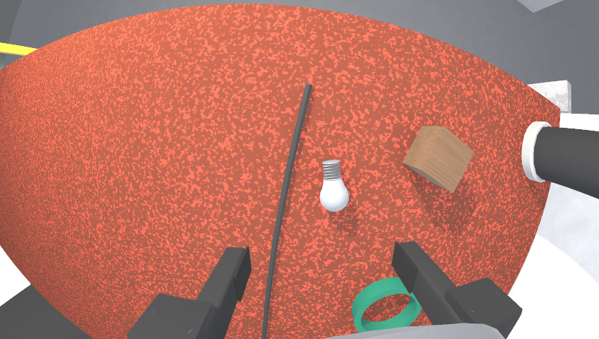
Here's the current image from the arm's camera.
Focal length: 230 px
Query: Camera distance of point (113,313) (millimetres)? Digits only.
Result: 302
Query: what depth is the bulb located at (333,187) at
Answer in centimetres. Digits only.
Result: 21.0
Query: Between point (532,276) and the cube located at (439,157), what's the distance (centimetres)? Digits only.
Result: 41.2
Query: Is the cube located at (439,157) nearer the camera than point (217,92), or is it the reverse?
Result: cube located at (439,157)
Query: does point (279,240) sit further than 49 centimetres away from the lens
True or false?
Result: False.
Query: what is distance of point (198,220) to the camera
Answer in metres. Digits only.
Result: 0.249
